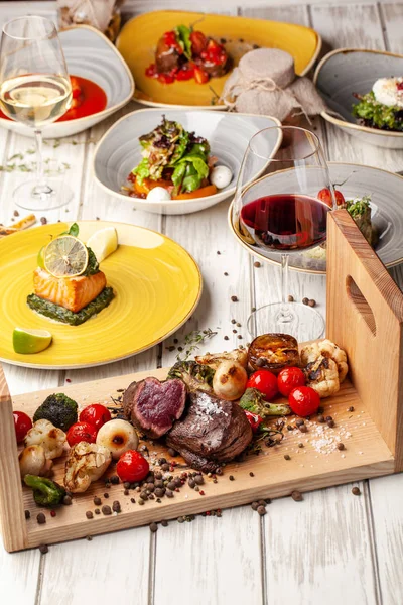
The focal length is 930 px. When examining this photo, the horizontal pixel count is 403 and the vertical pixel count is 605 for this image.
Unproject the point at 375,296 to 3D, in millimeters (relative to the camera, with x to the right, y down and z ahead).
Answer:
(366, -12, 1963)

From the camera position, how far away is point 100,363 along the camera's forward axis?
2393 mm

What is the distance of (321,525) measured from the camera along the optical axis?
1962 millimetres

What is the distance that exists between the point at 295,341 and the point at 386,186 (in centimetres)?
86

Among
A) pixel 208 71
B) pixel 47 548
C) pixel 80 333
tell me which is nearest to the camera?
pixel 47 548

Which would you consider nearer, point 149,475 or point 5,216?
point 149,475

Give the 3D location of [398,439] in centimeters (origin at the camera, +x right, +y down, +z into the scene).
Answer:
(42, 29, 201)

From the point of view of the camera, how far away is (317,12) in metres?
4.27

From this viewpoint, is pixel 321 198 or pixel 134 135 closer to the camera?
pixel 321 198

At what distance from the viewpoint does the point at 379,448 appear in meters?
2.05

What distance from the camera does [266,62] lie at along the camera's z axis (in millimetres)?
3357

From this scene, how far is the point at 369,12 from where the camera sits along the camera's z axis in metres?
4.25

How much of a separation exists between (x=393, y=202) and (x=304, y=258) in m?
0.40

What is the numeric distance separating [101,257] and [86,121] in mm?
752

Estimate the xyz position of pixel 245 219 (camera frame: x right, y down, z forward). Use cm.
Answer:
(11, -20, 228)

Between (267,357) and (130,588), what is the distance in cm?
66

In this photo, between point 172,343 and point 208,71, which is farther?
point 208,71

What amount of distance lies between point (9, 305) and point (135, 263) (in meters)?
0.40

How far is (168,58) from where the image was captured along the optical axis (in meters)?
3.72

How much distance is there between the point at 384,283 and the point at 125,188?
137cm

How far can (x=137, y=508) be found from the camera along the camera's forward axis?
6.35 feet

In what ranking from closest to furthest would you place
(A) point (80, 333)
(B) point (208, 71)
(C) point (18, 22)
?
(A) point (80, 333)
(C) point (18, 22)
(B) point (208, 71)

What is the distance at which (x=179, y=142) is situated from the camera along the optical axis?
3.07 meters
